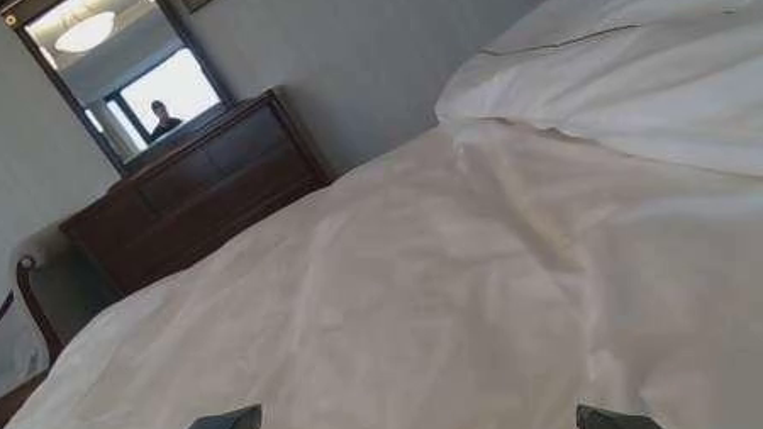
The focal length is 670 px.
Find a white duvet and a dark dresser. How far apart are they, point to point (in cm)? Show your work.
White duvet: at (417, 319), depth ≈ 59.9 cm
Dark dresser: at (251, 160), depth ≈ 301.0 cm
Offset across the image ≈ 83.4 cm
Depth offset = 301.0 - 59.9 = 241.1 cm
Distance = √(offset across the image² + depth offset²) = √(83.4² + 241.1²) = 255.1 cm
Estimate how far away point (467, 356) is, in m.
0.506
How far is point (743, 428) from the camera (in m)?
0.292
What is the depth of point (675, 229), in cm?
48.6
